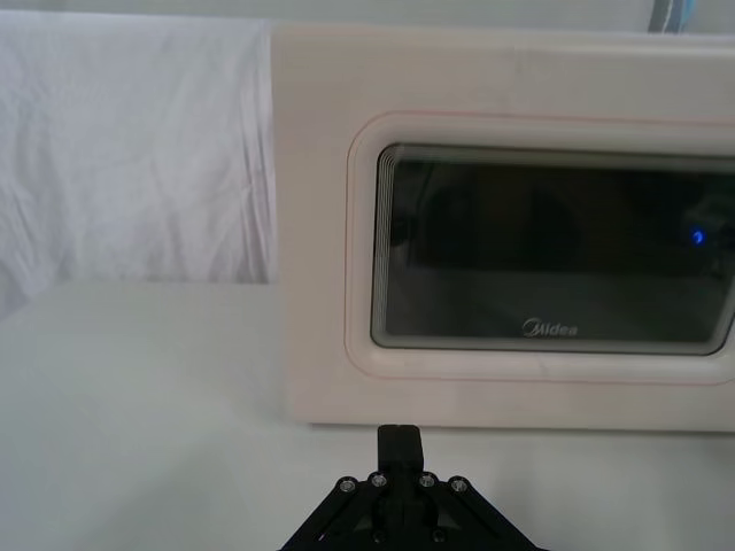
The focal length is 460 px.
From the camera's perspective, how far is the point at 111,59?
1.750ft

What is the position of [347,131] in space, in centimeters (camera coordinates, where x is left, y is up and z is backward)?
(1.2, 7.3, -22.7)

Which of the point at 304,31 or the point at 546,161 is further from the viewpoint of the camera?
the point at 546,161

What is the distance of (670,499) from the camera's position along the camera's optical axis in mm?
270

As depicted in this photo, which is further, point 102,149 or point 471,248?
point 102,149

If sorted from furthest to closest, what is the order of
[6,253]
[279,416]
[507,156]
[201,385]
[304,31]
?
[6,253], [201,385], [279,416], [507,156], [304,31]

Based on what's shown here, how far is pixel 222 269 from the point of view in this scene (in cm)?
63.3

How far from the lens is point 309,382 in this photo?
0.952 feet

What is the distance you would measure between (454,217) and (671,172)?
0.119 metres

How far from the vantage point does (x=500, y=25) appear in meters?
0.728

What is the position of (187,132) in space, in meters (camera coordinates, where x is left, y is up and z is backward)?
(0.227, 0.179, -0.563)

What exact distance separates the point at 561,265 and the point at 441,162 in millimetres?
95

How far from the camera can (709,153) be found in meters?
0.238

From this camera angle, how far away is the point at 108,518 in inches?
10.27

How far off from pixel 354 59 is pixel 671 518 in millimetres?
305

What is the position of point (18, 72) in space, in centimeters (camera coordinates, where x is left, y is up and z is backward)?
(41.9, 24.3, -53.7)

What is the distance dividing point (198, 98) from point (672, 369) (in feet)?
1.814

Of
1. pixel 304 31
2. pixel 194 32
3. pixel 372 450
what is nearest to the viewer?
pixel 304 31

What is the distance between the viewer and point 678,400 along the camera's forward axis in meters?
0.298

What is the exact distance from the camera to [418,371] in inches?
11.32

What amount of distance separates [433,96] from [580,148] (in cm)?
8.2

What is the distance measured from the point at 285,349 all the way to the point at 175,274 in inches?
16.50

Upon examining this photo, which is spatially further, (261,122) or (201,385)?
(261,122)
